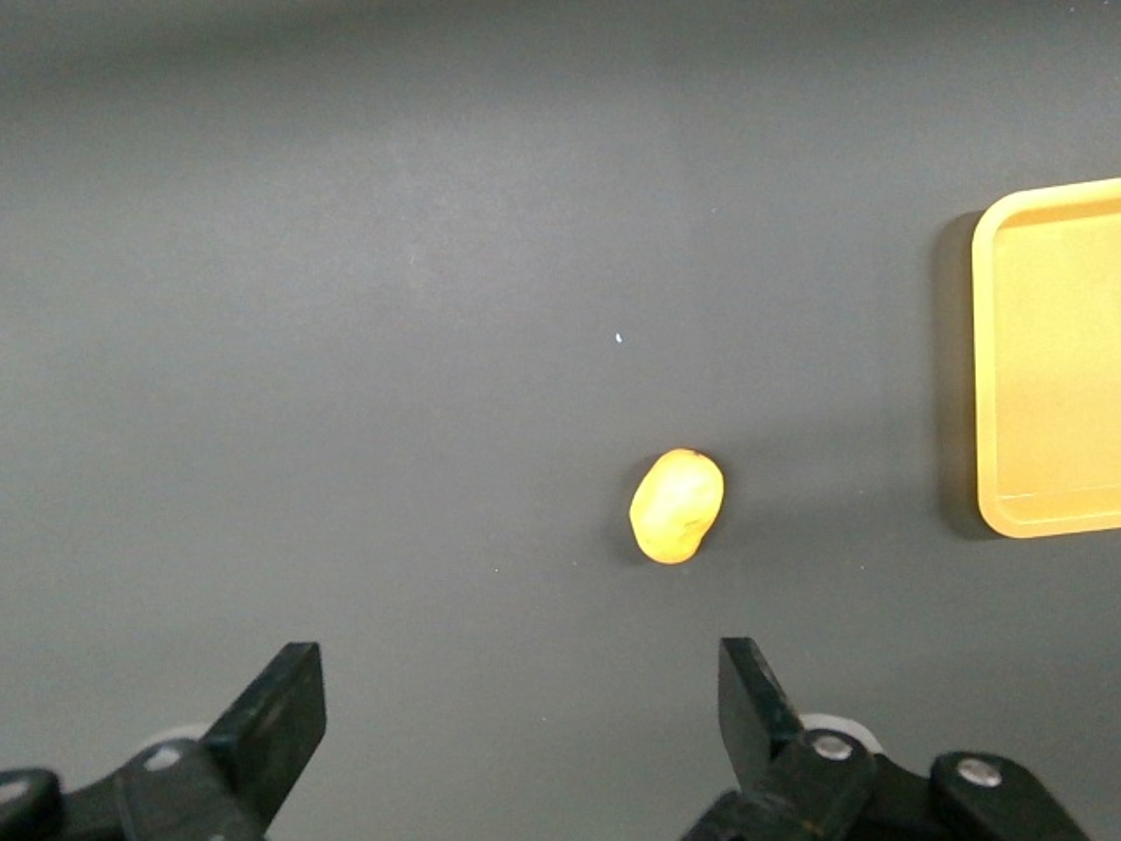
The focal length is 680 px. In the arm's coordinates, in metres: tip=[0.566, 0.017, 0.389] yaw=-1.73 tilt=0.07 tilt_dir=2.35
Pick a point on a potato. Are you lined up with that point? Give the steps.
Potato: pixel (678, 498)
Going straight down, the gripper lands at: (574, 433)
Error right in the image ≈ 0.079 m
Error up in the image ≈ -0.041 m
Image right, in the arm's axes = (cos(yaw), sin(yaw)) = (cos(-1.73), sin(-1.73)) = (-0.159, -0.987)
Image up, in the arm's axes = (-sin(yaw), cos(yaw)) = (0.987, -0.159)
Move = error right · image right + error up · image up = 0.079 · (-0.159, -0.987) + (-0.041) · (0.987, -0.159) = (-0.053, -0.071) m
Target = tip + move = (0.566, 0.017) + (-0.053, -0.071) = (0.513, -0.054) m
Distance to move = √((-0.053)² + (-0.071)²) = 0.089 m
Lined up (within 0.02 m)? 0.089 ≥ 0.02, so no
